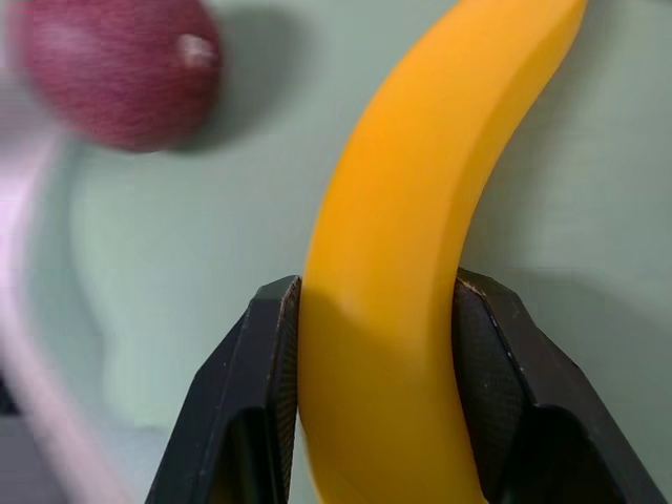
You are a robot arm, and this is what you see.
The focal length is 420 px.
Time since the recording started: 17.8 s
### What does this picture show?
A black gripper's two jaws are on either side of a yellow-orange banana on a pale green surface, with a dark red, round fruit-like object nearby.

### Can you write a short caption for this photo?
A banana between the jaws of a black gripper.

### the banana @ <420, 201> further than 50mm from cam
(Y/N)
Y

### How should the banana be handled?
Hold it gently around the middle with even pressure from both sides so it isn't squashed or dropped.

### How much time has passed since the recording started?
17.8 seconds

